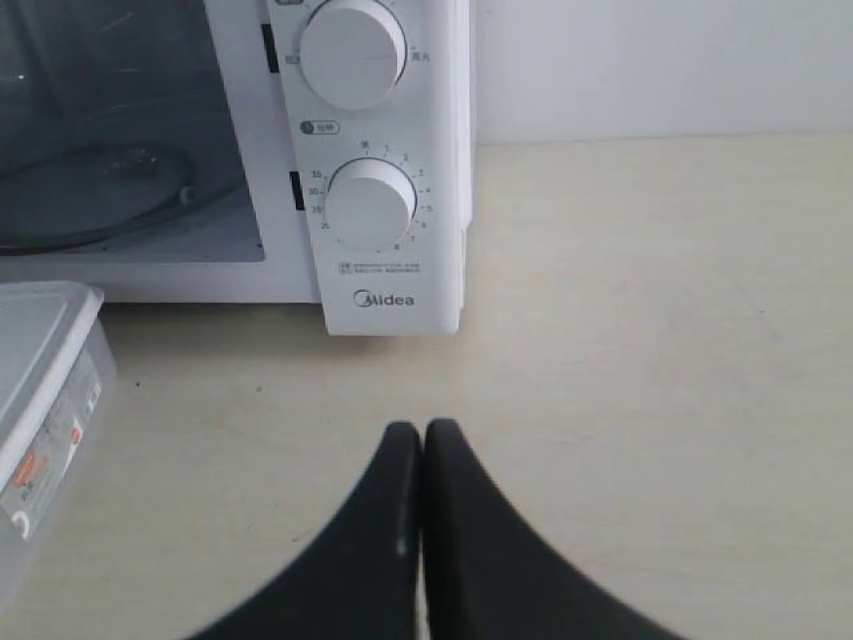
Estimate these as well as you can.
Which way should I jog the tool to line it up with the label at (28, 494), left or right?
left
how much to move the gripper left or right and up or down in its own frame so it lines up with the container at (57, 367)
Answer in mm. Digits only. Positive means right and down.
(-178, 77)
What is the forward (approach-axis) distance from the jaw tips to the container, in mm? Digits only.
193
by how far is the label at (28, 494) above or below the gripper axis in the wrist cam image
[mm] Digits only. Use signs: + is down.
137
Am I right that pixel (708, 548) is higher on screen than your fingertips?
no
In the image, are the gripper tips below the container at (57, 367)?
yes
